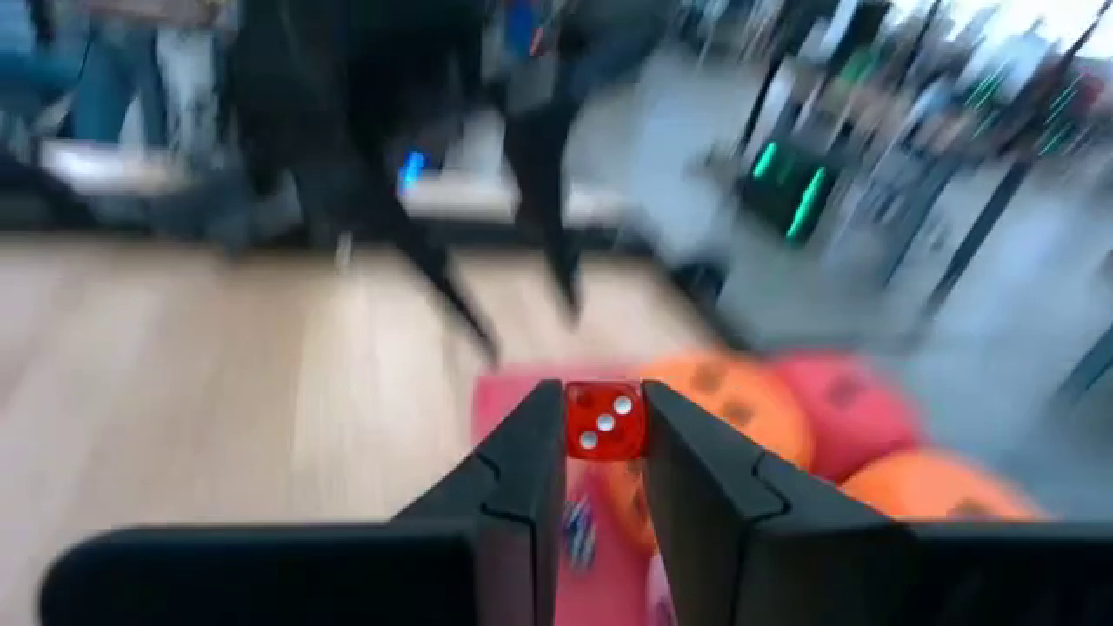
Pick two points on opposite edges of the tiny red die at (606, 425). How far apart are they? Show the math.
Physical size ≈ 1.4 cm
Opposite edges: (606, 381), (606, 459)
Size in pixels = 459 − 381 = 78 px
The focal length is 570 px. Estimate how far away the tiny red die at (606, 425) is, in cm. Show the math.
Depth = focal length × physical size ÷ size in pixels = 570 × 1.4 ÷ 78 = 10.2 cm
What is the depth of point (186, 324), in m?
0.387
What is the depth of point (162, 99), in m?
1.513
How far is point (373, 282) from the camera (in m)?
0.483
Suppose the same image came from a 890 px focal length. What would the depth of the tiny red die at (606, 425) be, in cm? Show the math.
Depth = focal length × physical size ÷ size in pixels = 890 × 1.4 ÷ 78 = 16.0 cm
